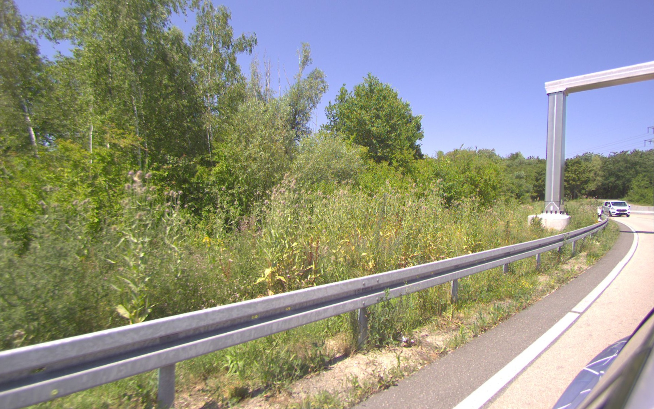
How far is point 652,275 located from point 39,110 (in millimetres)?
16369

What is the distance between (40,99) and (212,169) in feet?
18.2

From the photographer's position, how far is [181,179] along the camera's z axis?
11.1 m

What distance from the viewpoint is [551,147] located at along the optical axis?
18.3 meters

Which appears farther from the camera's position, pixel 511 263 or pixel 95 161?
pixel 95 161

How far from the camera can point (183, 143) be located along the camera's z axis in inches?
539

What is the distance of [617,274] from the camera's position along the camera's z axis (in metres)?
7.24

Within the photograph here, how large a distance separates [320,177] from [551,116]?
13049 millimetres

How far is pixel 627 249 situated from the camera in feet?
36.7

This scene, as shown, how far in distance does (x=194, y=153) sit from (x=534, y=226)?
1525 centimetres

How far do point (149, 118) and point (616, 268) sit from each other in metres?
14.6

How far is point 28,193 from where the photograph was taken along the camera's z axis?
284 inches

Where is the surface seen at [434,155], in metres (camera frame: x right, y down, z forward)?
(7.92, -3.09, 23.98)

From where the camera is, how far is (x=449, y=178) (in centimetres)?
2039

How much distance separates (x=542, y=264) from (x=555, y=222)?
35.8 ft

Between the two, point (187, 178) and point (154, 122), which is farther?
point (154, 122)

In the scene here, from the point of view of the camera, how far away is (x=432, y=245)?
7.74 meters

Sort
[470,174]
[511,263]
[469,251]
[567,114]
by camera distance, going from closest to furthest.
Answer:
[511,263], [469,251], [567,114], [470,174]

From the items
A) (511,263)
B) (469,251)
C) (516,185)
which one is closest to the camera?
(511,263)

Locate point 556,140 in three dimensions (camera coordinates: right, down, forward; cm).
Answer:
(1254, -309, 1814)

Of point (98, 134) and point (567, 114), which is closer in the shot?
point (98, 134)

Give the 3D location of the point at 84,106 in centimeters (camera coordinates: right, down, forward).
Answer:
(-749, -285, 1063)

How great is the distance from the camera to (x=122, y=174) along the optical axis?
8800 millimetres
